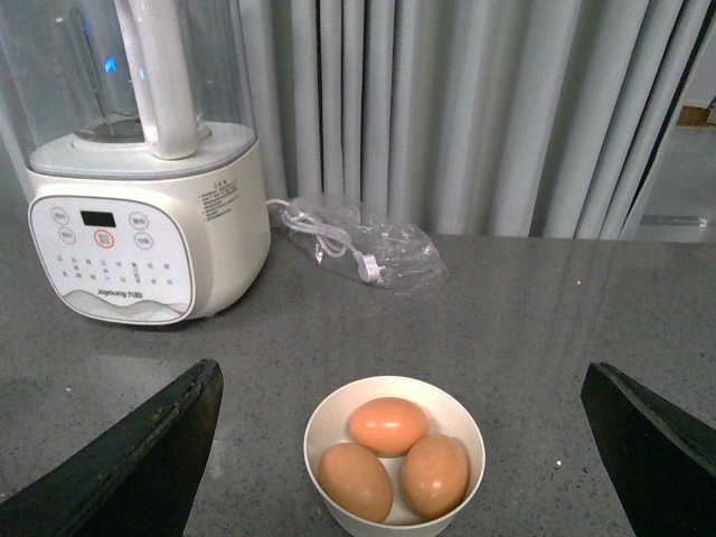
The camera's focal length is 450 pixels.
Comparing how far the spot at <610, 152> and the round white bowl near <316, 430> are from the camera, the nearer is the round white bowl near <316, 430>.
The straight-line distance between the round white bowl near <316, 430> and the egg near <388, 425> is 5.0 cm.
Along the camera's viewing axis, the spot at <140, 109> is 37.8 cm out.
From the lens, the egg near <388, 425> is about 30.7 cm away.
